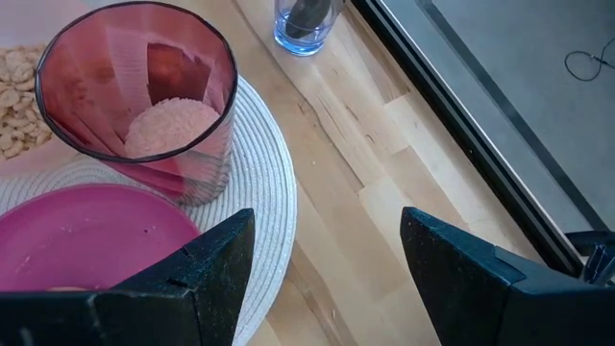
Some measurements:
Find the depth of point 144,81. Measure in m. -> 0.208 m
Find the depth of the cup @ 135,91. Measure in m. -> 0.209 m
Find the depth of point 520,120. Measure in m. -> 1.461 m
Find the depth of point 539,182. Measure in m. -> 1.360 m
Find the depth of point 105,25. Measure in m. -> 0.161 m
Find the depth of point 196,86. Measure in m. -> 0.220 m
